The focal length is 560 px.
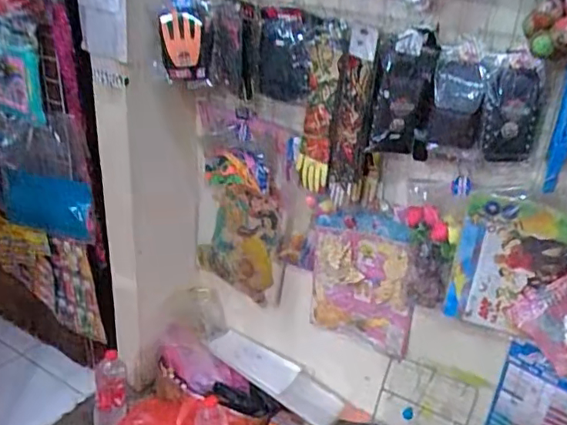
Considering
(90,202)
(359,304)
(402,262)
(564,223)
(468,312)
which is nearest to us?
(564,223)

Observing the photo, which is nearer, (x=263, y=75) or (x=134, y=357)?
(x=263, y=75)

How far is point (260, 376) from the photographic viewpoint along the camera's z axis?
1.907 m

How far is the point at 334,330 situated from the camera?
1.678 m

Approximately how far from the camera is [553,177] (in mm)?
1087

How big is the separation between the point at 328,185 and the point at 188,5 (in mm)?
610

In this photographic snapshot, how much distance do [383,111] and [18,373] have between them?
1.651 m

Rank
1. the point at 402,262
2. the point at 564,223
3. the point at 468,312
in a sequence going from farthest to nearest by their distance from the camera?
the point at 402,262
the point at 468,312
the point at 564,223

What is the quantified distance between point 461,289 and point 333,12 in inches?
28.82

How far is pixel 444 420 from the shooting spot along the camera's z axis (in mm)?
1480

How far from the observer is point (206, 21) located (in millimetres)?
1511

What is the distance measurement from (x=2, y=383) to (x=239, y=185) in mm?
1167

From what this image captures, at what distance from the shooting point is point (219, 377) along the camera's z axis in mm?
1778

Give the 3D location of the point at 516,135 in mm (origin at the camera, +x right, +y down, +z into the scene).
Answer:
(453, -149, 1067)

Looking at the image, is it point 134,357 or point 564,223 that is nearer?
point 564,223

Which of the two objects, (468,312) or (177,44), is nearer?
(468,312)

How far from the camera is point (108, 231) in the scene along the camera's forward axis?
1.794m

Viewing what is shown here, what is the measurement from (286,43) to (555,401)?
3.533 ft

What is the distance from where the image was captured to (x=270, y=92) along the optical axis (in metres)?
1.532

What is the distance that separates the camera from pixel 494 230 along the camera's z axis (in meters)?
1.198

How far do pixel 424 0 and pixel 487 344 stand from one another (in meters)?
0.796

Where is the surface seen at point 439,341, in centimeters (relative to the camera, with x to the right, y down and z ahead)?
(40.1, 33.1, 140.2)

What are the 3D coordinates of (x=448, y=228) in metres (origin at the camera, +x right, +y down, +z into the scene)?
(0.379, 0.037, 1.256)
